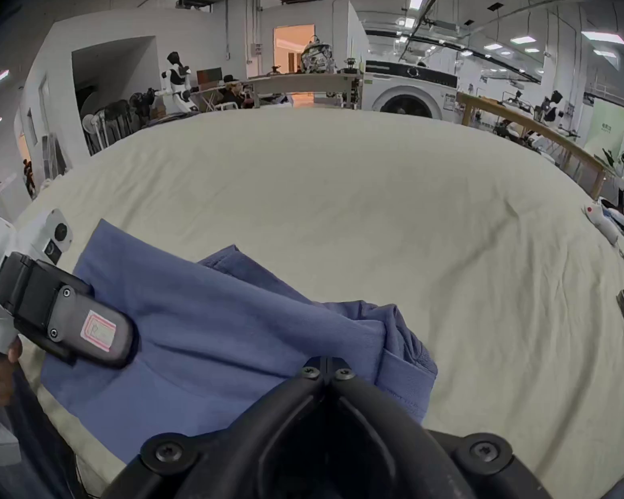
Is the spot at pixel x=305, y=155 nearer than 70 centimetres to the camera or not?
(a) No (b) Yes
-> b
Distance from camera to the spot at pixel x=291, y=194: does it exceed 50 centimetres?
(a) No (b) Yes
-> a
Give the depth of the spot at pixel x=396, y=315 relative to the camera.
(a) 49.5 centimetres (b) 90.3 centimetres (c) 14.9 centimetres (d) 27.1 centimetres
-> c
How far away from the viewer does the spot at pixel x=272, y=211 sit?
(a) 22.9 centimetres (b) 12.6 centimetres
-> a
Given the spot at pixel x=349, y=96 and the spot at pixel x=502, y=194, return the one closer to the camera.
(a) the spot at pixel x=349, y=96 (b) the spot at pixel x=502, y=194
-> b
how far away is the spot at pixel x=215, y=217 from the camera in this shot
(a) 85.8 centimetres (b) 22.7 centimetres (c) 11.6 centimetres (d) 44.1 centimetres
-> b
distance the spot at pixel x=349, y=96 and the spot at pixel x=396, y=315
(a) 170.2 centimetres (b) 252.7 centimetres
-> a
